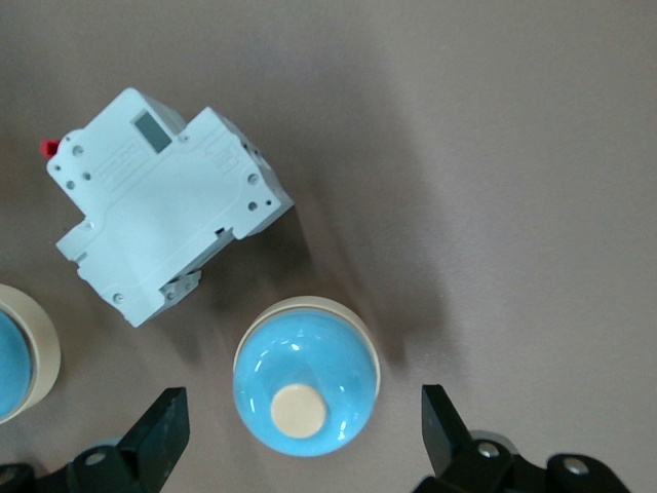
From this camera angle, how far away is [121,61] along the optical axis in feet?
0.56

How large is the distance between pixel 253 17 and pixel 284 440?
0.560ft

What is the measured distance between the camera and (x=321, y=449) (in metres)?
0.15

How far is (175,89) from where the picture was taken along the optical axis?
0.17 meters

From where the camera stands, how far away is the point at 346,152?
0.558ft

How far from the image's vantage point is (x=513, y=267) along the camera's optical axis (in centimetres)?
17.3

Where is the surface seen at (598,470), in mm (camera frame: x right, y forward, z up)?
(63, 93, -53)

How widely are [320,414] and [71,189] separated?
0.394 feet

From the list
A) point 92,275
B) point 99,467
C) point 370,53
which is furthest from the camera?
point 370,53

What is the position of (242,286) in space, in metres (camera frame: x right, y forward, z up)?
(-0.040, 0.179, -0.017)

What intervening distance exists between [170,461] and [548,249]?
169 mm

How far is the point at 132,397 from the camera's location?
187mm

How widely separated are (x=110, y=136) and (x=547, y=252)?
0.589ft

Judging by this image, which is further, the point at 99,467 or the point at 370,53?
the point at 370,53

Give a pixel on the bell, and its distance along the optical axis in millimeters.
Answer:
(306, 376), 144 millimeters

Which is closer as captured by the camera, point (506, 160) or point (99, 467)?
point (99, 467)

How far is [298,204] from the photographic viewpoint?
0.17 metres

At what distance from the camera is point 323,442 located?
149mm
